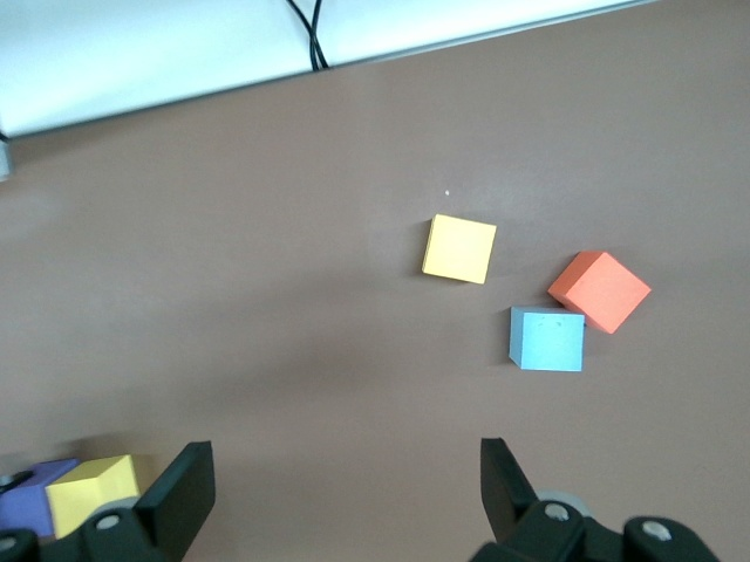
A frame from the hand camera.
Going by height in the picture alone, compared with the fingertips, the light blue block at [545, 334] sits higher.
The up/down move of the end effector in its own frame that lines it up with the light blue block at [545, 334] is 0.027 m down.
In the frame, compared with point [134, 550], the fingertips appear higher.
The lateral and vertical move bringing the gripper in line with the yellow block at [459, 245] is 0.097 m right and 0.063 m up.
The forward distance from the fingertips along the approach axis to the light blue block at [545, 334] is 0.295 m.
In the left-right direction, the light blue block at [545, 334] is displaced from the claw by 0.185 m right.
